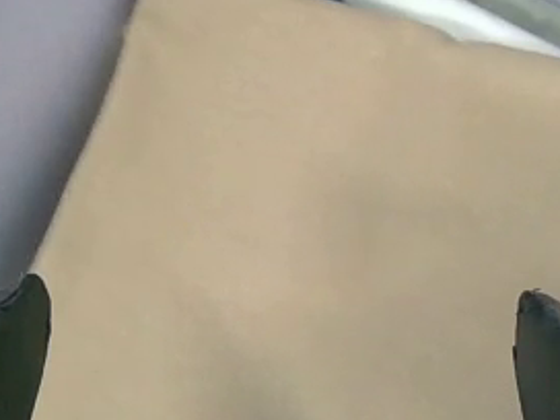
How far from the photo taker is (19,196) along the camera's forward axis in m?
0.290

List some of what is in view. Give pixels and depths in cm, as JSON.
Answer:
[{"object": "tan t-shirt", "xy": [439, 330], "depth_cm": 24.3}]

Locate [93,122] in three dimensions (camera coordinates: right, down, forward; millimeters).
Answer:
(-69, -33, 304)

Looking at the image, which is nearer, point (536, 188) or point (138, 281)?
point (536, 188)

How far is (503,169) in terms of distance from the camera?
0.809 feet

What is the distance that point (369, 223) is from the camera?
0.258m

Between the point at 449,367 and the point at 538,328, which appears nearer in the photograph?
the point at 538,328

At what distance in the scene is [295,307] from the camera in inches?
10.19

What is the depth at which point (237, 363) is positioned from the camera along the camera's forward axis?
25.9cm

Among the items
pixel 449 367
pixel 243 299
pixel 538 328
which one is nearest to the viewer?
pixel 538 328

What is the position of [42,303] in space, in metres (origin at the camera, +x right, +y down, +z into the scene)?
(-0.043, 0.017, 0.147)

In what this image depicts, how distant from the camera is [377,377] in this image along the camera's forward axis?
24.5 cm

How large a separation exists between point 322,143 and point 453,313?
0.231 ft

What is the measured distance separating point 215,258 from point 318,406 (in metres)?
0.060

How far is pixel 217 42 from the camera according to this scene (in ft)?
0.912

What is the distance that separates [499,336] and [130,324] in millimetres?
120

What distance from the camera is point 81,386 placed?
26.8 cm

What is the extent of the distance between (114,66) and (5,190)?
0.195 ft
